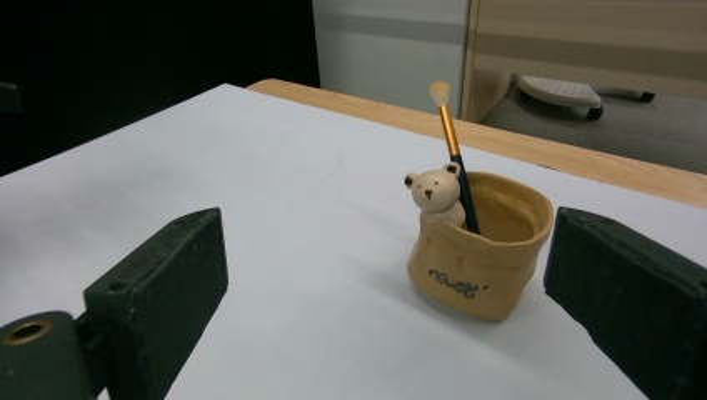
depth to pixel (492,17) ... 130 cm
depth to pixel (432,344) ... 23 cm
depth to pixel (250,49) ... 154 cm
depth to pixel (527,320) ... 24 cm
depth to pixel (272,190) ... 38 cm
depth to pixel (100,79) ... 107 cm
